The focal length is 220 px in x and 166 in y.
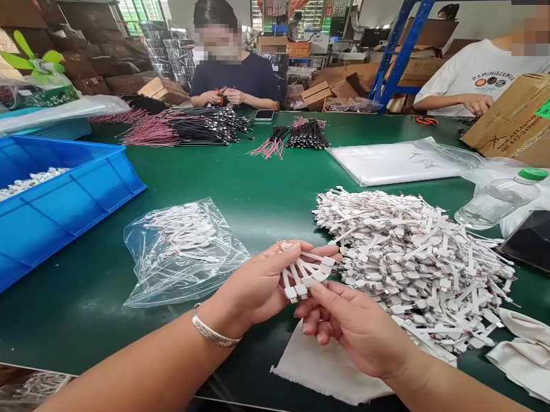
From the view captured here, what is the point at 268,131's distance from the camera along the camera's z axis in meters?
0.865

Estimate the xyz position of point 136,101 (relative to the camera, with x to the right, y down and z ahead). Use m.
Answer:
(-0.652, -0.651, 1.006)

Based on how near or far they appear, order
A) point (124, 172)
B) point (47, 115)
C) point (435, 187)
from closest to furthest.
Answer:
point (124, 172)
point (435, 187)
point (47, 115)

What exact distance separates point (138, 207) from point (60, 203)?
13.1 centimetres

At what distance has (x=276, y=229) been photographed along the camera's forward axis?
417 mm

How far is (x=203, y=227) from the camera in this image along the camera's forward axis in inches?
15.94

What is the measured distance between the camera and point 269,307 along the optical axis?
22.0cm

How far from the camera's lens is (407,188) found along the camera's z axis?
21.43 inches

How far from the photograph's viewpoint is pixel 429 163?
2.043ft

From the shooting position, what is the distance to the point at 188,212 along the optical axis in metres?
0.439

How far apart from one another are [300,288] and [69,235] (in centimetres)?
41.6

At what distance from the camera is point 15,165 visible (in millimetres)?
502

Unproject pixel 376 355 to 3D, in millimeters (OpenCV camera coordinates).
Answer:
(85, 167, 187)

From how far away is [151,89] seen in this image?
2.270m

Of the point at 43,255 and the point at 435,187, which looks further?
the point at 435,187

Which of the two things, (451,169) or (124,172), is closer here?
(124,172)

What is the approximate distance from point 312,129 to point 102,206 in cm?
67.7

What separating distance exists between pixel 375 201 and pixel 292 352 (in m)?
0.296

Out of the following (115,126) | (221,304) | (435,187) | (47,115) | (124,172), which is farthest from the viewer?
(115,126)

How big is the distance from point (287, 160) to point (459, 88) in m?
0.983

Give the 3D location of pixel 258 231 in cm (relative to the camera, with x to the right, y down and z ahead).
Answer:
(-3.1, 6.3, 41.0)

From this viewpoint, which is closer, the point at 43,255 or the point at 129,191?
the point at 43,255

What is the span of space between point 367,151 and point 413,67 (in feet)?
5.153
